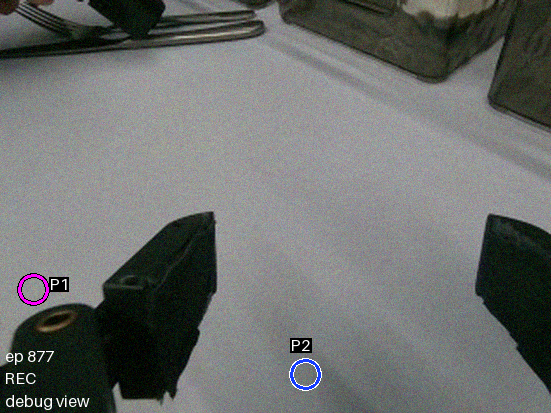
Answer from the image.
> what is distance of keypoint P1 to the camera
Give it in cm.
17.0
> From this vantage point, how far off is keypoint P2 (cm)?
12.6
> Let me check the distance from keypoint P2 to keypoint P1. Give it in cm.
12.4
